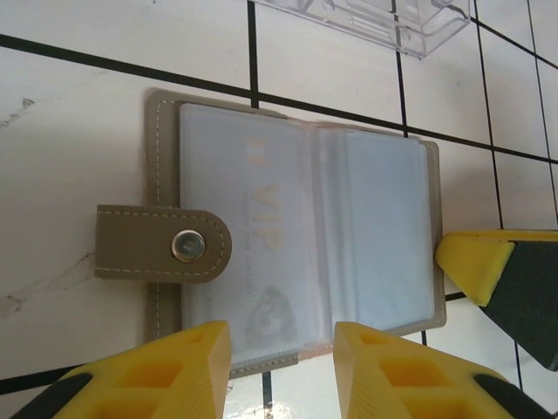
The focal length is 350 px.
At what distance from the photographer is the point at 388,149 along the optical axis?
6.81 inches

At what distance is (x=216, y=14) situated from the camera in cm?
14.2

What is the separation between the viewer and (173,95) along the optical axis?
0.420 feet

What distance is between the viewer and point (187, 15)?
0.135 meters

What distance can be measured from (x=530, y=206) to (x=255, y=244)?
25.7cm

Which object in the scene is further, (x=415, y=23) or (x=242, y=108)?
(x=415, y=23)

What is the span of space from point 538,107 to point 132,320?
1.193ft

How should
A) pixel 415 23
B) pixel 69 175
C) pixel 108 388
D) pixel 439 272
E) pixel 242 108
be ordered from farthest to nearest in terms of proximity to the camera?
1. pixel 415 23
2. pixel 439 272
3. pixel 242 108
4. pixel 69 175
5. pixel 108 388

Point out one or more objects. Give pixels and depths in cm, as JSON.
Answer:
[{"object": "cloudy sleeve", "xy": [375, 236], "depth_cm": 16.3}, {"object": "card", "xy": [252, 236], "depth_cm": 12.9}]

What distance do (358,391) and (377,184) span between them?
0.115 m

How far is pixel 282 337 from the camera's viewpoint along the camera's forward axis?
0.131m

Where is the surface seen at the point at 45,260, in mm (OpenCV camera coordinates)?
(-69, 15, 102)

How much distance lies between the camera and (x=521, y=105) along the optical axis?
288 millimetres

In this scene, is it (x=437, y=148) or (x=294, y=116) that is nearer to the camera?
(x=294, y=116)

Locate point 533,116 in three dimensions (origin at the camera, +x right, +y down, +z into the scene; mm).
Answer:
(223, -83, 297)

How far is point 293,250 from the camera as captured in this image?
138mm

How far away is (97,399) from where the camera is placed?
0.057 meters

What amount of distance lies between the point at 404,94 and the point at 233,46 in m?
0.111
